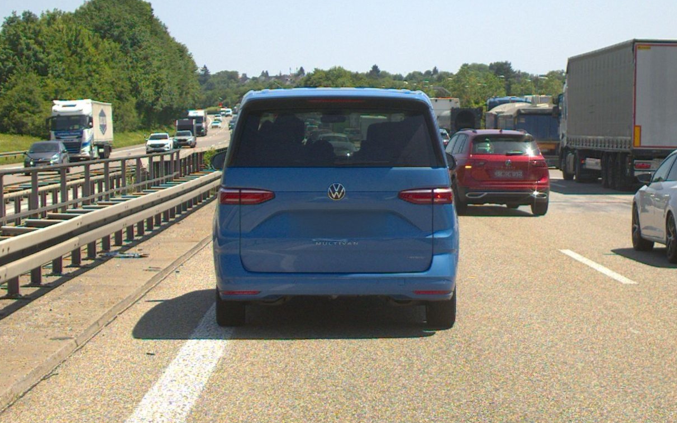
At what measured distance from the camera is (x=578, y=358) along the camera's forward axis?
1329cm

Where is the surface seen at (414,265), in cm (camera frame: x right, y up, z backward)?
(55, -39, -1401)

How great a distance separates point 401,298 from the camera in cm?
1392

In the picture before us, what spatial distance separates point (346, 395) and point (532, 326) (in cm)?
420

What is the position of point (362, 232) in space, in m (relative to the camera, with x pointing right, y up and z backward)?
(0.18, -0.15, -14.08)

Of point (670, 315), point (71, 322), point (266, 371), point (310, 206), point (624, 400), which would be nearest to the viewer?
point (624, 400)

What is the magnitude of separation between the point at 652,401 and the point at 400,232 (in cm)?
324

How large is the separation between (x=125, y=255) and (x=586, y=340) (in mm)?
9401

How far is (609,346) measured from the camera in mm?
13986

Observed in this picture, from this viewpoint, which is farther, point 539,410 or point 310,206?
point 310,206

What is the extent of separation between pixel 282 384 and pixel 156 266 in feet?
31.0

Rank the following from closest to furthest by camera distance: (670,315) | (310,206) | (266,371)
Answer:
(266,371)
(310,206)
(670,315)

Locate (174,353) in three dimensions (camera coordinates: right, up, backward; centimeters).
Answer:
(-115, -99, -1352)

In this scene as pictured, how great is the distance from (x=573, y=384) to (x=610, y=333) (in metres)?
3.08

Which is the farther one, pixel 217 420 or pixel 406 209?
pixel 406 209

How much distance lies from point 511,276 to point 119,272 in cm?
428

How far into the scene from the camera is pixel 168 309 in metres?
16.8

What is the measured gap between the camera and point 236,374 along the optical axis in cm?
1234

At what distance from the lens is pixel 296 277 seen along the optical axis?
14021mm

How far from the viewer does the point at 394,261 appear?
46.0ft

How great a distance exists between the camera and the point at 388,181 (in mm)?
13995

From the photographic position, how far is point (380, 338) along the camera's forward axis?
14.5m
